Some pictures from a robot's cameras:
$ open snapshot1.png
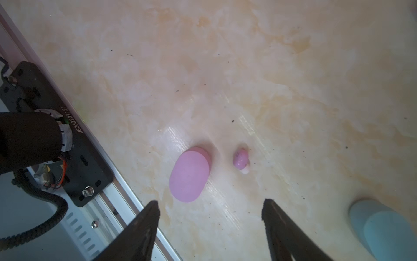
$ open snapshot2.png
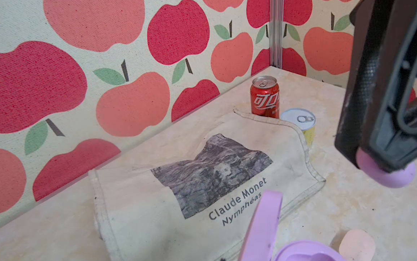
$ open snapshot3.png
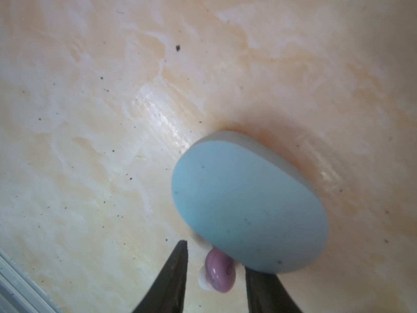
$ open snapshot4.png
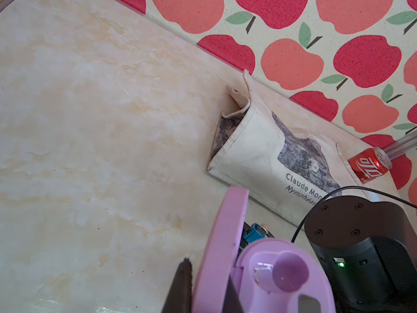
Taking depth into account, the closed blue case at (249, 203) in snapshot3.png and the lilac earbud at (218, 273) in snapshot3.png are 5.1 centimetres apart.
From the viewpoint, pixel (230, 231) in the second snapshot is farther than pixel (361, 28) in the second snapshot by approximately 23.6 centimetres.
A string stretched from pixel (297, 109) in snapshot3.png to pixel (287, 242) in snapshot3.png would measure 4.8 centimetres.
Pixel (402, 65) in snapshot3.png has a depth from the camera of 5.7 centimetres.
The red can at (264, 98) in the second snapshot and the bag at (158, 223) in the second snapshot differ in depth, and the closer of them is the bag.
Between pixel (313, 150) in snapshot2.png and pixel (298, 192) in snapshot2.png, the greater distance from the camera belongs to pixel (313, 150) in snapshot2.png.
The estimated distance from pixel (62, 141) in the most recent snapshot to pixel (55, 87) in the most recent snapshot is 9.2 centimetres.
